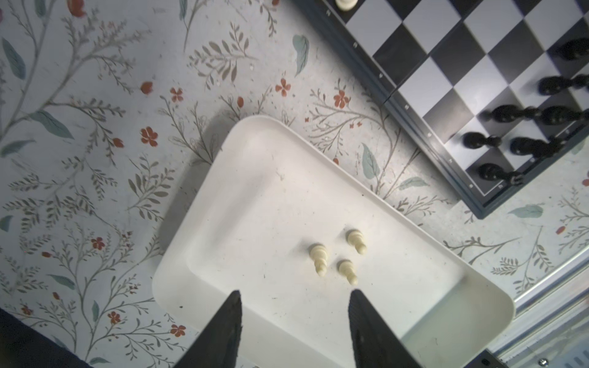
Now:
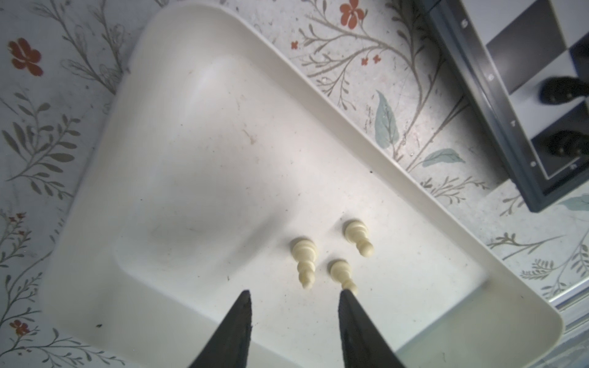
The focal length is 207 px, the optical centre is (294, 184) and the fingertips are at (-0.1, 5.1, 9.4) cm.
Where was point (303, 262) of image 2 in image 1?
[318, 259]
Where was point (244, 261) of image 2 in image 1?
[276, 262]
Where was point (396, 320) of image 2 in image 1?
[395, 311]
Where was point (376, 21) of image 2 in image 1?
[356, 103]
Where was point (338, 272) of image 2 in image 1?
[344, 269]
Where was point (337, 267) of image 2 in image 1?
[344, 265]
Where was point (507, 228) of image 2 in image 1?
[473, 233]
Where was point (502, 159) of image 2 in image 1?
[449, 184]
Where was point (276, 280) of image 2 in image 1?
[299, 277]
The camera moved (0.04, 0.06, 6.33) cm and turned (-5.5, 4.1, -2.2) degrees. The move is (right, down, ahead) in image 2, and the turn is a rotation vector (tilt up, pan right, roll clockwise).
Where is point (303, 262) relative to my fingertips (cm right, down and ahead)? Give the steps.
In image 1: (318, 259)
Lens distortion: small
Without the rotation = (318, 259) rotated by (5.5, -4.1, 2.2) degrees = (300, 237)
Shift in y = 237 - 262 = -25 px
Pixels from centre = 237 - 184 = 53 px
Depth = (focal length * move down - pixels from centre * move ahead) / shift = (207 * 0.06 - 53 * 6.33) / (-25) = (12.42 - 335.49) / (-25) = -323.07 / (-25) = 12.9 cm
Right of the camera: about 0.5 cm
Down from the camera: about 4.6 cm
Offset = (right, down, depth) - fingertips = (0.5, 4.6, 12.9) - (-0.1, 5.1, 9.4) = (0.6, -0.5, 3.5) cm
Is that point where the fingertips would close? no
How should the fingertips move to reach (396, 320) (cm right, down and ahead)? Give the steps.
In image 1: (395, 311)
Lens distortion: small
Without the rotation = (395, 311) rotated by (5.5, -4.1, 2.2) degrees = (369, 285)
Shift in y = 285 - 320 = -35 px
Pixels from centre = 285 - 184 = 101 px
Depth = (focal length * move down - pixels from centre * move ahead) / shift = (207 * 0.06 - 101 * 6.33) / (-35) = (12.42 - 639.33) / (-35) = -626.91 / (-35) = 17.9 cm
Right of the camera: about 8.8 cm
Down from the camera: about 11.1 cm
Offset = (right, down, depth) - fingertips = (8.8, 11.1, 17.9) - (-0.1, 5.1, 9.4) = (8.9, 6.0, 8.5) cm
Is that point where the fingertips would close? no
